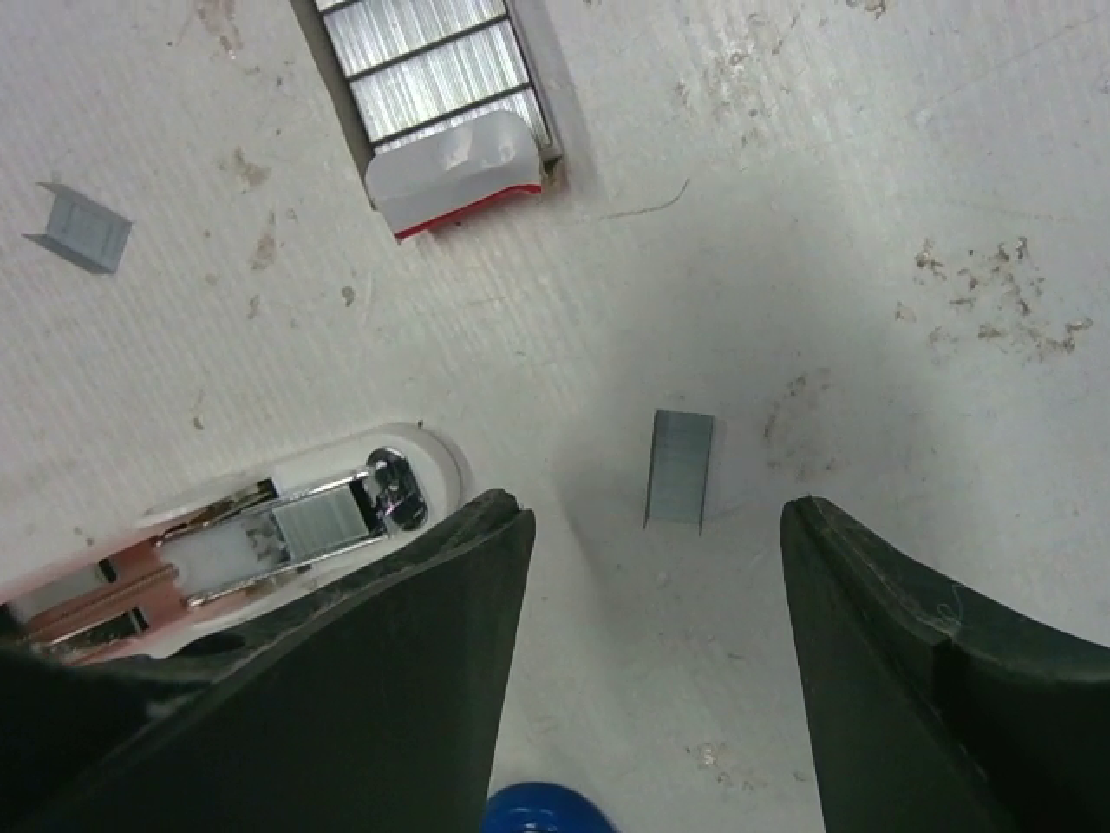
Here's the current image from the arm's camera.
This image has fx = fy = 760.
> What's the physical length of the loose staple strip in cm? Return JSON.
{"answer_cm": 2.6}
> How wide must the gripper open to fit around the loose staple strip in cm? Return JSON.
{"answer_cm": 1.3}
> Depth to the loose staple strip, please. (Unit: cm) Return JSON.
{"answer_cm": 16.7}
